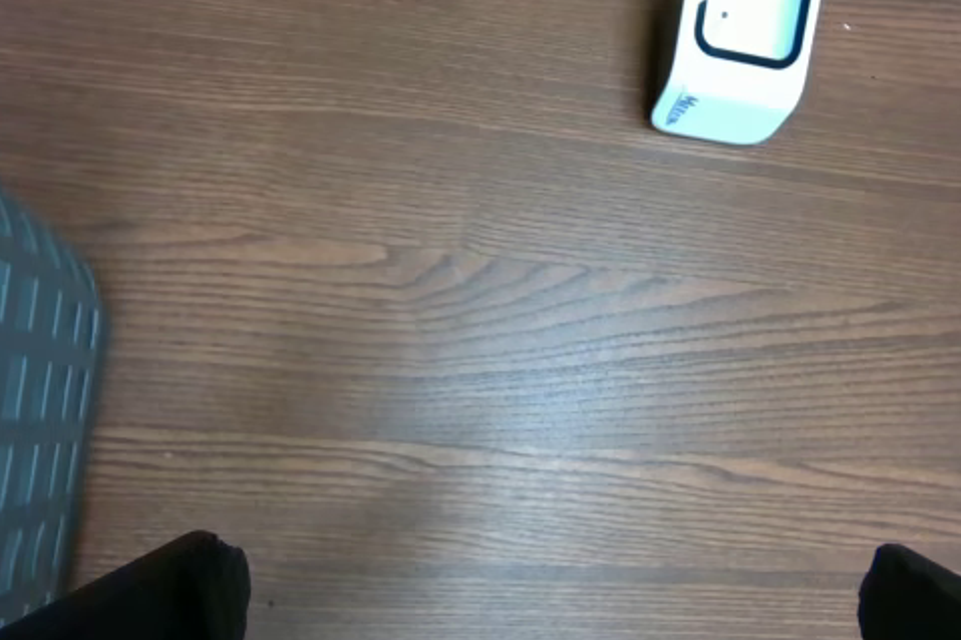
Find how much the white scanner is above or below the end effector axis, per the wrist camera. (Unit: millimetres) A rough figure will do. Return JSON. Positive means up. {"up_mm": 64}
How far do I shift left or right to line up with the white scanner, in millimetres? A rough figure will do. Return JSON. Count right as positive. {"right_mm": 119}
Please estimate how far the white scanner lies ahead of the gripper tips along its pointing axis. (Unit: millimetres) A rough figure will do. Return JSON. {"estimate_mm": 379}
